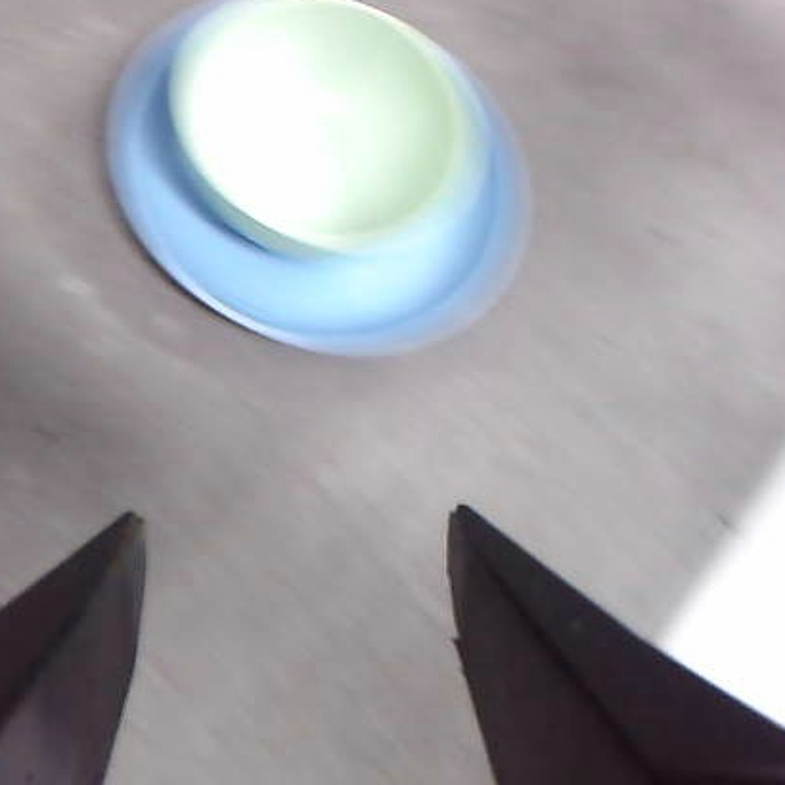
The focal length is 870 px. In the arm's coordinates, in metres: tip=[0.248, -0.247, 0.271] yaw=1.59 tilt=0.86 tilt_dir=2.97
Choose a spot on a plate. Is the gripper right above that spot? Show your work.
Plate: pixel (305, 297)
Where the gripper would land: (171, 696)
Error right in the picture: about 0.051 m
Error up in the picture: about 0.175 m
Picture right, in the arm's axes = (cos(yaw), sin(yaw)) = (cos(1.59), sin(1.59)) = (-0.019, 1.000)
Picture up, in the arm's axes = (-sin(yaw), cos(yaw)) = (-1.000, -0.019)
Move = error right * picture right + error up * picture up = 0.051 * (-0.019, 1.000) + 0.175 * (-1.000, -0.019) = (-0.176, 0.048) m
New position = tip + move = (0.248, -0.247) + (-0.176, 0.048) = (0.072, -0.199) m
Length of the move = sqrt((-0.176)^2 + 0.048^2) = 0.182 m
Lined up (within 0.02 m)? 0.182 >= 0.02, so no
